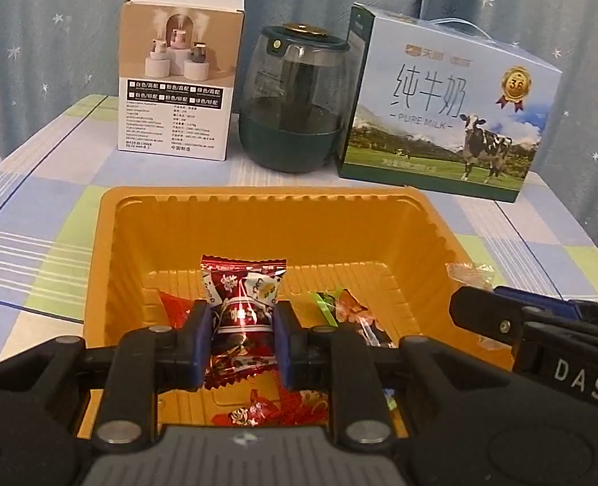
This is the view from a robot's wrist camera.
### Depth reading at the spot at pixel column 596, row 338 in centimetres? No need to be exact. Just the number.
11

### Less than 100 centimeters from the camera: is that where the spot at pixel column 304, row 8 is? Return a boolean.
true

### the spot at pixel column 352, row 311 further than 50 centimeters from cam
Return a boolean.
false

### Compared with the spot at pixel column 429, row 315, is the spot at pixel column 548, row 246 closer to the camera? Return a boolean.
false

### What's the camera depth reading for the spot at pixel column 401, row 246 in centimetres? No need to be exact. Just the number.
38

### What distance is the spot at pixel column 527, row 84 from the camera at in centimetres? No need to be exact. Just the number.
46

